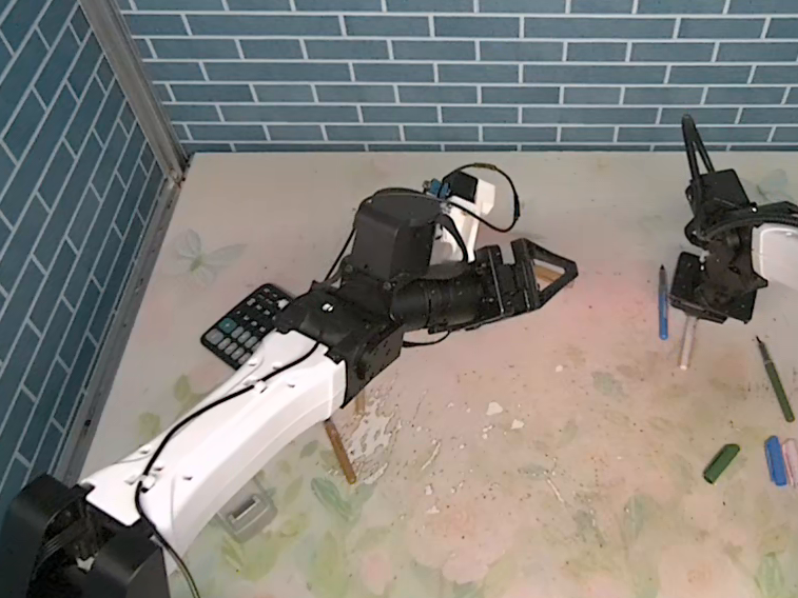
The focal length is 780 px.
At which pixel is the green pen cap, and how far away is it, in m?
(730, 453), 0.923 m
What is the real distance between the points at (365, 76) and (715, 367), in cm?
64.4
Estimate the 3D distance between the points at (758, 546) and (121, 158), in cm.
99.3
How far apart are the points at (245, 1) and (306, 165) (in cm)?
27.8
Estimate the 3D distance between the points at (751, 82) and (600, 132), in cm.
23.8
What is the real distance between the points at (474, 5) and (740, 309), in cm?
53.1
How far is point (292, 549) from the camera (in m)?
0.855
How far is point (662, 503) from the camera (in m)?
0.890
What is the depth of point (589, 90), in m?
1.164
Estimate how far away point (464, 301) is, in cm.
69.3
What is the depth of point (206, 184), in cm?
122.3
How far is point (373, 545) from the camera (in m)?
0.858
